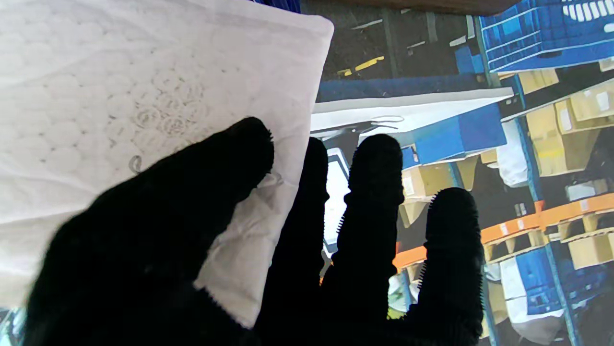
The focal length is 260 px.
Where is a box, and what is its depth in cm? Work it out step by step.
Position in the image: (589, 249)
Endpoints: (588, 237), (595, 265)
Span in the image = √((595 - 588)² + (265 - 237)²) = 29 px
Actual span ≈ 4.7 cm
Distance from the camera = focal length × actual span / span in the image = 260 × 4.7 / 29 = 42.1 cm
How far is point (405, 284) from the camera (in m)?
0.364
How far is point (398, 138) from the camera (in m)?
0.401
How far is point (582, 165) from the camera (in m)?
0.455
